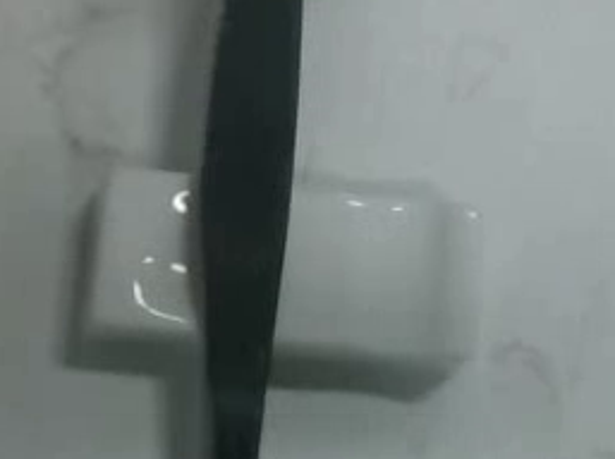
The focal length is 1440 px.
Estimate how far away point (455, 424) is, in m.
0.276
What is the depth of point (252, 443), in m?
0.268
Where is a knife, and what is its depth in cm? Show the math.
Pixel: (252, 101)
Endpoints: (203, 304), (277, 309)
Span in pixels = sqrt((277 - 203)**2 + (309 - 304)**2) = 74 px
Actual span ~ 1.3 cm
Distance from the camera = focal length * actual span / span in pixels = 1440 * 1.3 / 74 = 25.3 cm
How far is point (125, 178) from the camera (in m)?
0.264
